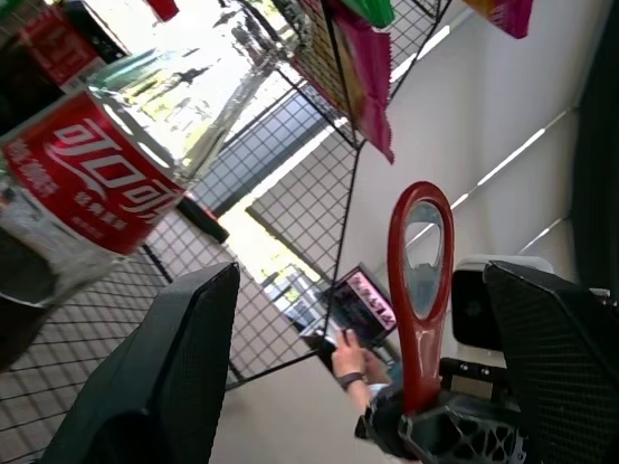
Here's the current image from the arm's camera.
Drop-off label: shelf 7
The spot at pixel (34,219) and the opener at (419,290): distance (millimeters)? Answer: It's about 124mm.
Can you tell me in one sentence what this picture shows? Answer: A tilted view past black gripper fingers shows a drink bottle with a red label by a black wire rack, a red looped tool, and someone's hands near a laptop in the background.
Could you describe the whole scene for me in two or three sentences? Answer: The view is tilted, with dark gripper fingers at the lower edges and a clear plastic bottle with a red and white label on the left. A black wire mesh rack holds brightly coloured packets, and a red looped tool stands up on the right. Further back, a person's hands are near an open laptop in a bright room with pale walls.
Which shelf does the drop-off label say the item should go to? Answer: It should go to shelf 7.
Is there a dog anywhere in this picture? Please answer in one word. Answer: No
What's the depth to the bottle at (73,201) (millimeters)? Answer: 139mm, roughly.
